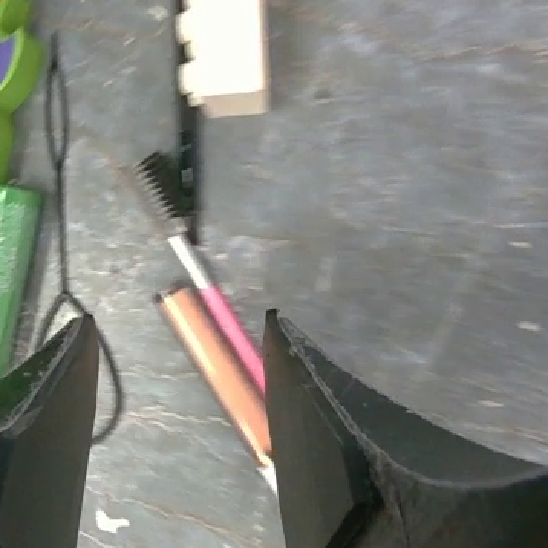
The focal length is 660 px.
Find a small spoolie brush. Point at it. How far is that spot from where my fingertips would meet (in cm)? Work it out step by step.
Where the fingertips would meet: pixel (179, 331), depth ≈ 15.0 cm
Small spoolie brush: pixel (155, 170), depth ≈ 22.8 cm
Forward = object depth − fingertip depth = 22.8 − 15.0 = 7.8 cm
Right of the fingertips ≈ -0.9 cm
Down from the fingertips ≈ -4.6 cm
Straight-line distance = √(forward² + right² + down²) = √(7.8² + (-0.9)² + (-4.6)²) = 9.1 cm
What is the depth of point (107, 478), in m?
0.232
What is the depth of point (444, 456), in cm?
7.3
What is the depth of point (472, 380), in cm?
21.1
